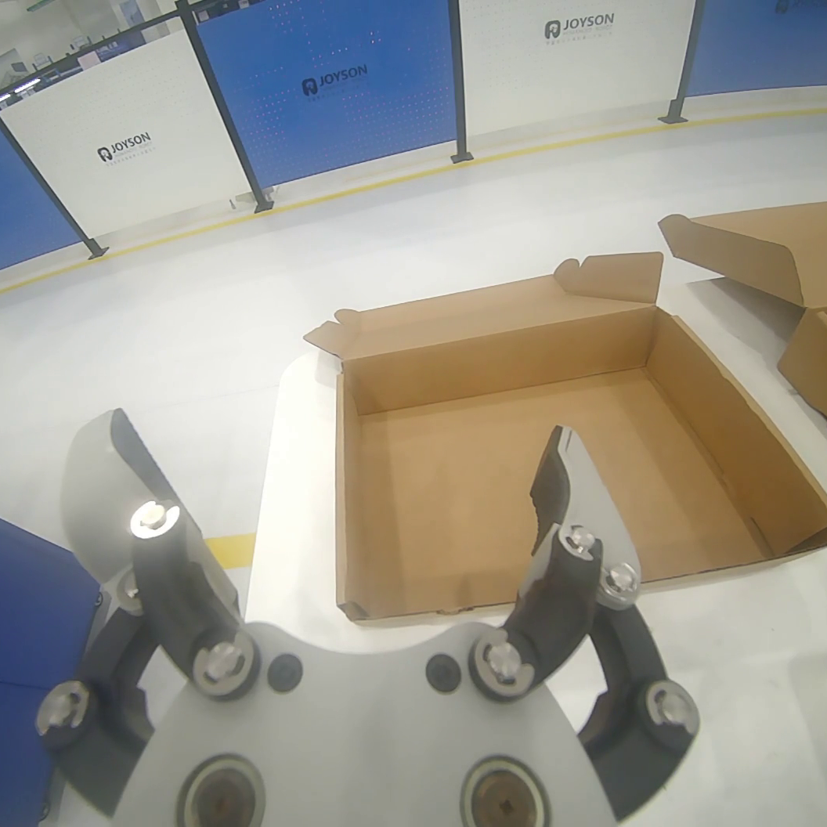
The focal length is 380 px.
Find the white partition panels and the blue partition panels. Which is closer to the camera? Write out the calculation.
White partition panels: pixel (127, 150), depth: about 267.8 cm
Blue partition panels: pixel (334, 80), depth: about 236.8 cm
Comparison: 236.8 < 267.8
Closer: blue partition panels
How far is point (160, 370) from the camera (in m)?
1.915
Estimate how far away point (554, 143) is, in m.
2.646
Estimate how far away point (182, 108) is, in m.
2.482
